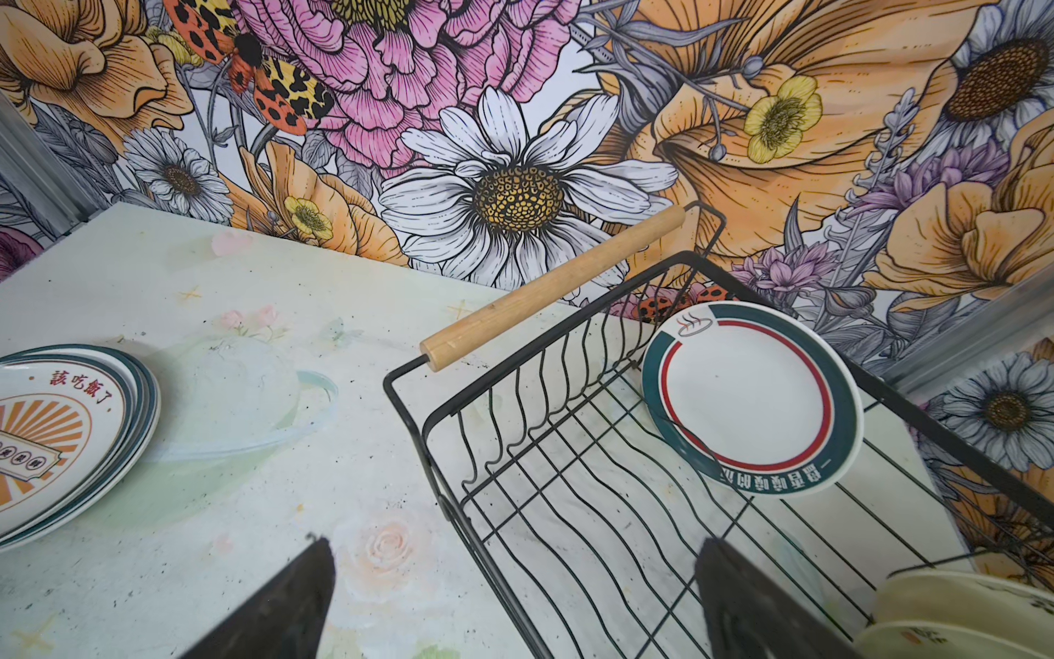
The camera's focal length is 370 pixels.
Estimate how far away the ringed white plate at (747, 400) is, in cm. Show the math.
Real size ≈ 16.8 cm
Opposite edges: (716, 480), (790, 317)
Apparent size = √((790 - 716)² + (480 - 317)²) = 179 px
Distance = focal length × real size / apparent size = 370 × 16.8 / 179 = 34.7 cm
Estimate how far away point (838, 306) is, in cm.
46.1
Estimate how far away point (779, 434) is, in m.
0.326
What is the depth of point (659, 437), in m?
0.399
